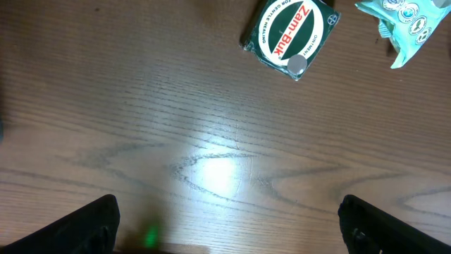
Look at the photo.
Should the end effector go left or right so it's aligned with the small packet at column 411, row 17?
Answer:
Right.
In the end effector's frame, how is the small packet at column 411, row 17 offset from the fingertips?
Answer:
Right: 14.1 cm, up: 7.1 cm, forward: 12.2 cm.
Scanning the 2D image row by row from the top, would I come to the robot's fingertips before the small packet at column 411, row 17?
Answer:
No.
